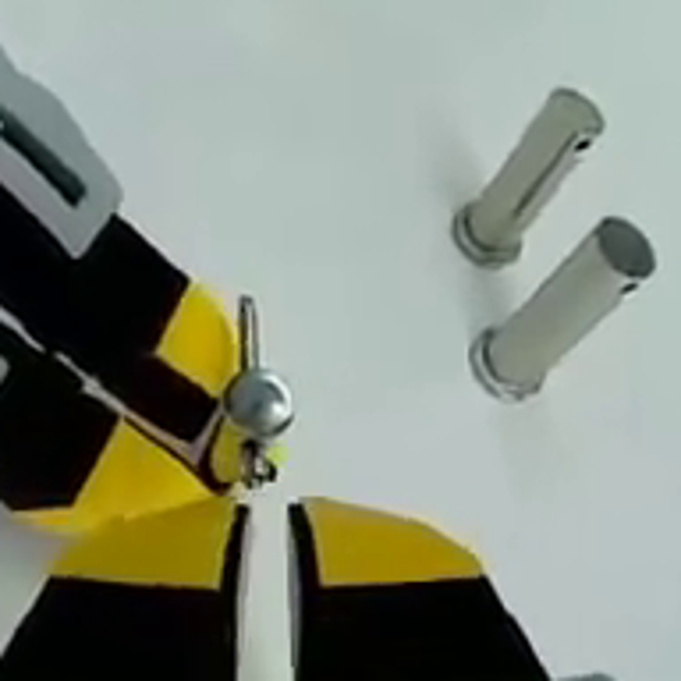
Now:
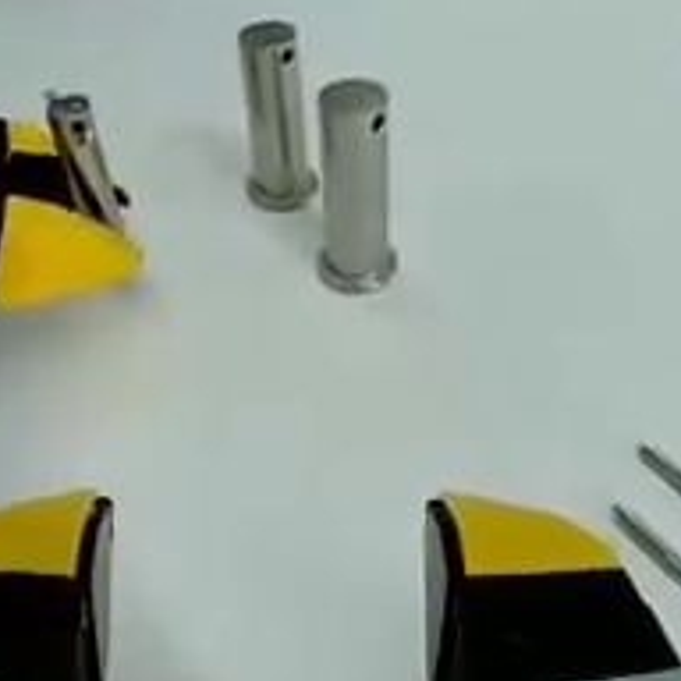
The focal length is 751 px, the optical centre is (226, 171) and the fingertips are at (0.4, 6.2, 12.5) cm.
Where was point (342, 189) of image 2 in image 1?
[548, 304]
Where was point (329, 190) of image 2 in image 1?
[537, 294]
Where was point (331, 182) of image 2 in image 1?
[543, 289]
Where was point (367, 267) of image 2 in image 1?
[514, 378]
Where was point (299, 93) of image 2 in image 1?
[564, 177]
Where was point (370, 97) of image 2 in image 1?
[639, 259]
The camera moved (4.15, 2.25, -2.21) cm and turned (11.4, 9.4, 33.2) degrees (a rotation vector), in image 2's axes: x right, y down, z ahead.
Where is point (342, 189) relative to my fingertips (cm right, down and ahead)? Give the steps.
Same point in image 1: (548, 304)
Lens distortion: too large to triangulate
Depth: about 21.3 cm
Right of the camera = (x - centre x) * depth / focal length = (342 - 226) * 21.3 / 751 = 3.3 cm
Down from the camera = (y - centre y) * depth / focal length = (189 - 171) * 21.3 / 751 = 0.5 cm
Offset = (right, down, depth) - fingertips = (3.3, 0.5, 21.3) - (0.4, 6.2, 12.5) = (2.9, -5.7, 8.8) cm
Between the fingers? no
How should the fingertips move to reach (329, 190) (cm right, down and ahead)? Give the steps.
Same point in image 1: (537, 294)
Lens distortion: too large to triangulate
Depth: about 21.8 cm
Right of the camera = (x - centre x) * depth / focal length = (329 - 226) * 21.8 / 751 = 3.0 cm
Down from the camera = (y - centre y) * depth / focal length = (190 - 171) * 21.8 / 751 = 0.6 cm
Offset = (right, down, depth) - fingertips = (3.0, 0.6, 21.8) - (0.4, 6.2, 12.5) = (2.6, -5.6, 9.3) cm
Between the fingers? no
